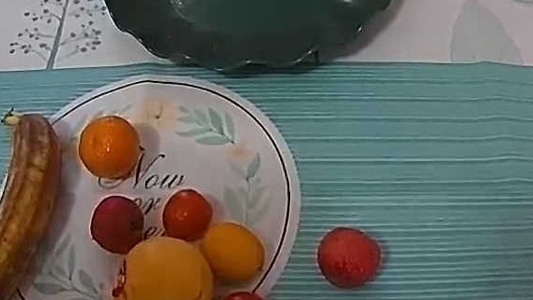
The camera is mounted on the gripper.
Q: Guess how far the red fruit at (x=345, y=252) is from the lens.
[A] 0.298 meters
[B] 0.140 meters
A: A
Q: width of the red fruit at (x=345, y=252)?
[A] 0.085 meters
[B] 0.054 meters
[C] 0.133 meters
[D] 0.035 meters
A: D
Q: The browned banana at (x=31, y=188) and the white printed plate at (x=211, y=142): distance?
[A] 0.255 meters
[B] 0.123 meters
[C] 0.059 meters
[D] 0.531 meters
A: B
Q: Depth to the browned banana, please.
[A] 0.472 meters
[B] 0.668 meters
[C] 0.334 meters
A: C
